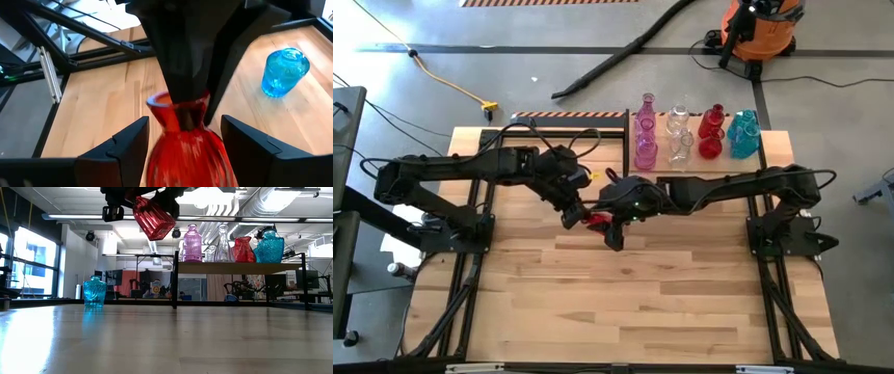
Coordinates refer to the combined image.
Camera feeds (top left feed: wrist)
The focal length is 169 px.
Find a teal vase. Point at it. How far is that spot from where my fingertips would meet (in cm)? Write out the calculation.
Where the fingertips would meet: at (186, 122), depth ≈ 10.9 cm
Teal vase: at (284, 72), depth ≈ 30.6 cm
Ahead = object depth − fingertip depth = 30.6 − 10.9 = 19.7 cm
Right of the fingertips ≈ 19.8 cm
Down from the fingertips ≈ -5.8 cm
Total distance = √(ahead² + right² + down²) = √(19.7² + 19.8² + (-5.8)²) = 28.5 cm
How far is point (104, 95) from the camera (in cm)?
44.8
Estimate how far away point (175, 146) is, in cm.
9.5
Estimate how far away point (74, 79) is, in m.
0.51
